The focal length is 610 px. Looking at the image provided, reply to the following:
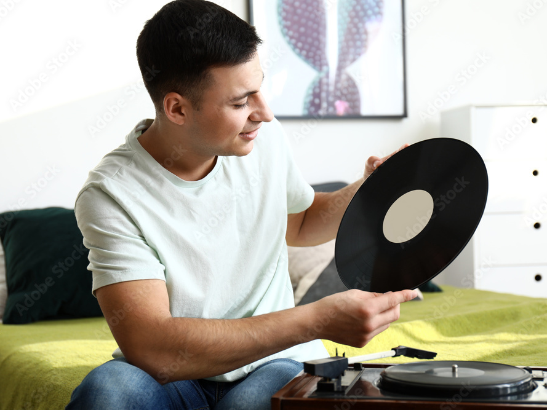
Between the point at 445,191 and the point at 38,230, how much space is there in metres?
1.74

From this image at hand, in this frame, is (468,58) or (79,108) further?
(468,58)

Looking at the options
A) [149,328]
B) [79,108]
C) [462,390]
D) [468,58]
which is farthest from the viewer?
[468,58]

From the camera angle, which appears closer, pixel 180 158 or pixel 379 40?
pixel 180 158

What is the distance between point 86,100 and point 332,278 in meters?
1.31

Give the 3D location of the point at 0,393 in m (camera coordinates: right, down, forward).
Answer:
(-0.74, 0.51, 1.66)

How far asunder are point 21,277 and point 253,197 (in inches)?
50.1

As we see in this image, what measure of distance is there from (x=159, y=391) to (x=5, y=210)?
1827 mm

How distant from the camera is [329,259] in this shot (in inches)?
93.0

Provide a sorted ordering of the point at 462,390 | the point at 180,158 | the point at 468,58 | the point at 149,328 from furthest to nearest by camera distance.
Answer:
1. the point at 468,58
2. the point at 180,158
3. the point at 149,328
4. the point at 462,390

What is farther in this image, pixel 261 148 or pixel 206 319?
pixel 261 148

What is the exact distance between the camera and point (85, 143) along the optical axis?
8.61 ft

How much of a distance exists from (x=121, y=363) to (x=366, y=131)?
88.4 inches

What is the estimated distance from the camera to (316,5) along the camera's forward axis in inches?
116

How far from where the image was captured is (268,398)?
3.19 ft

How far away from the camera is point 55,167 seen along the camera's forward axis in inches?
102

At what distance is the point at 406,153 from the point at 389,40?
2216 millimetres

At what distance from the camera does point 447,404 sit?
0.70m

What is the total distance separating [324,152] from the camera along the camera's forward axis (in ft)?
9.82

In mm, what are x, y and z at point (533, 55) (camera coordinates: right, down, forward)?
(1385, -796, 3200)

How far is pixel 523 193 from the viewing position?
2.81 meters

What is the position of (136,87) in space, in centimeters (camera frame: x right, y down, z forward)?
(-61, -52, 271)

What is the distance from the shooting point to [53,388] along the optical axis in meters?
1.34
